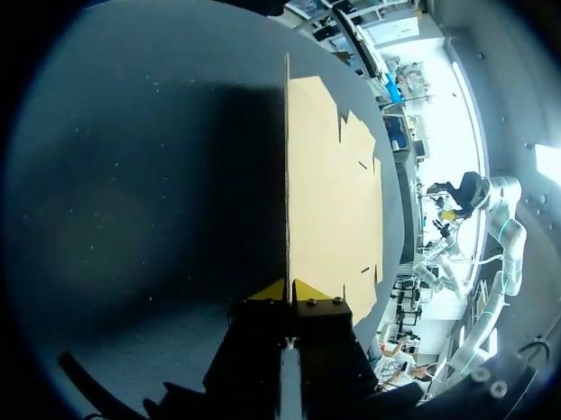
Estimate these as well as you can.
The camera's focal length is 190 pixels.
how far between the surface at (341,277) and the cardboard @ (331,191)
Report lengths in metres. Just the number. 0.116
How far is the surface at (338,266) located from the surface at (436,117) in metres? Just the number. 4.765
How far does the cardboard @ (331,191) lie from the point of view of this shot in metres? Just the number. 0.225
